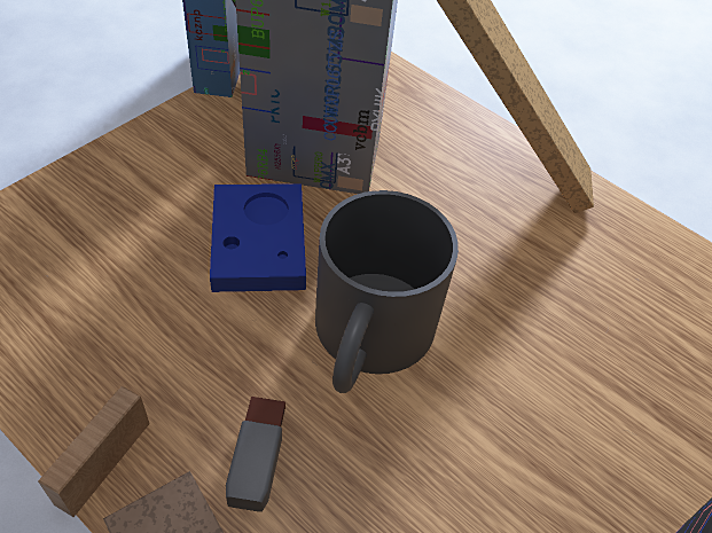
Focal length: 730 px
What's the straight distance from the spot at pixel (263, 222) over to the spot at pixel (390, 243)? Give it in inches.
3.6
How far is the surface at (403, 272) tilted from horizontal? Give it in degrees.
90
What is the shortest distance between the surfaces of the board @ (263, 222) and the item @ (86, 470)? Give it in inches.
3.6
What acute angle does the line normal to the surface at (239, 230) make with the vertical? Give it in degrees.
1
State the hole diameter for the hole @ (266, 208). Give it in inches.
1.2
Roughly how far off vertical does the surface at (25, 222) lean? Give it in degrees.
90
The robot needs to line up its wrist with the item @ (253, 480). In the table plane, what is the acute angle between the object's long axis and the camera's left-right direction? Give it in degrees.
82
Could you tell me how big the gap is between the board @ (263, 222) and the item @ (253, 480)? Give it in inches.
3.3
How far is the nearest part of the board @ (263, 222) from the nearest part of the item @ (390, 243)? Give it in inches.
0.5
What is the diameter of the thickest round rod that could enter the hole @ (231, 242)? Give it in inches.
0.4
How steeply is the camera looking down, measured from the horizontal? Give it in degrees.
51
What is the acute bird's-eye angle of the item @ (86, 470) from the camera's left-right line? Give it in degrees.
62
